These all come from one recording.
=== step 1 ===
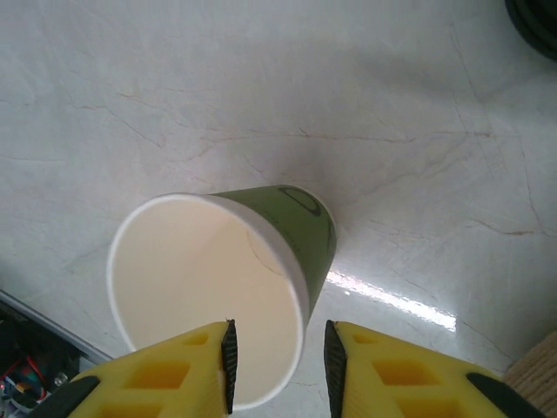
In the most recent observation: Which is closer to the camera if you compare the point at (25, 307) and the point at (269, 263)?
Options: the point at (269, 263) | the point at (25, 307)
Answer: the point at (269, 263)
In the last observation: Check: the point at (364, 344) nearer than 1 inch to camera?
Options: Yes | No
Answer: No
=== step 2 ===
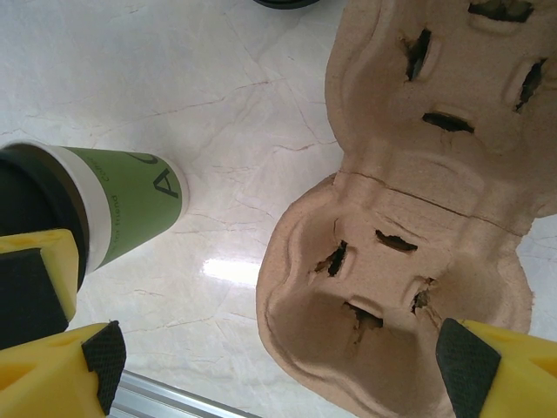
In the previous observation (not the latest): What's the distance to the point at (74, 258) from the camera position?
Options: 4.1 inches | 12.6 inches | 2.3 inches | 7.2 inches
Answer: 12.6 inches
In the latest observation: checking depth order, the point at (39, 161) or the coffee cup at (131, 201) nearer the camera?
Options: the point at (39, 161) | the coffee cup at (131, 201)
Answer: the point at (39, 161)
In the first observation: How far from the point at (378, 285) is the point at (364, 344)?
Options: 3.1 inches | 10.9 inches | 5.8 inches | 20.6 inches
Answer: 5.8 inches
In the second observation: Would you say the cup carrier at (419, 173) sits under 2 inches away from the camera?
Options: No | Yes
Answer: No
